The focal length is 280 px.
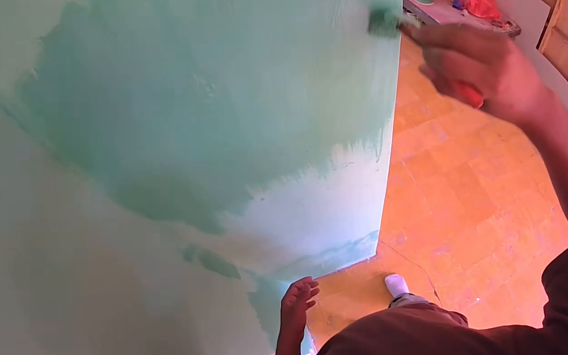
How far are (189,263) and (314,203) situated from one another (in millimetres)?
358

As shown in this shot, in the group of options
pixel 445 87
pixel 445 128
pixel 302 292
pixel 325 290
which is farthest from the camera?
pixel 445 128

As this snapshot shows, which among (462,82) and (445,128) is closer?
(462,82)

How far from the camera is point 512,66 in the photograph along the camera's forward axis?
0.146 m

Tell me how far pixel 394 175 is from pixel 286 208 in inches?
49.35

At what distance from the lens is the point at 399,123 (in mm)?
1796

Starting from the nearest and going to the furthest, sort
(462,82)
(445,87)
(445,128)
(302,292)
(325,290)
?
(462,82) < (445,87) < (302,292) < (325,290) < (445,128)

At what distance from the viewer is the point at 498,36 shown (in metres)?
0.150

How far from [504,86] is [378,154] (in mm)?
389

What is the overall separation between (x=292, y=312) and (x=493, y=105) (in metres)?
0.481

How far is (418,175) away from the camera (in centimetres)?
162.7

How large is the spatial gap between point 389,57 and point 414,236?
1371 millimetres

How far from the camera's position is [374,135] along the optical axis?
484 millimetres

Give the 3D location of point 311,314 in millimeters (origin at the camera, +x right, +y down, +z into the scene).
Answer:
(123, 730, 1348)

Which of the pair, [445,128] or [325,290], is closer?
[325,290]

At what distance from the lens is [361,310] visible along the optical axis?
51.40 inches

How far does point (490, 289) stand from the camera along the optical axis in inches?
44.19

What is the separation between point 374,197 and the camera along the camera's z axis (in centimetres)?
72.7

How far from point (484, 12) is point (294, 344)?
2.597 m

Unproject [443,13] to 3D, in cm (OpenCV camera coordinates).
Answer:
(131.0, -139.7, 177.1)

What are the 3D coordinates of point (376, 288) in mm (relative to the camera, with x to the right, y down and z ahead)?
(476, 607, 1359)

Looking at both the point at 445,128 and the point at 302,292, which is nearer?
the point at 302,292

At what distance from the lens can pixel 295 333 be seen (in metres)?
0.488
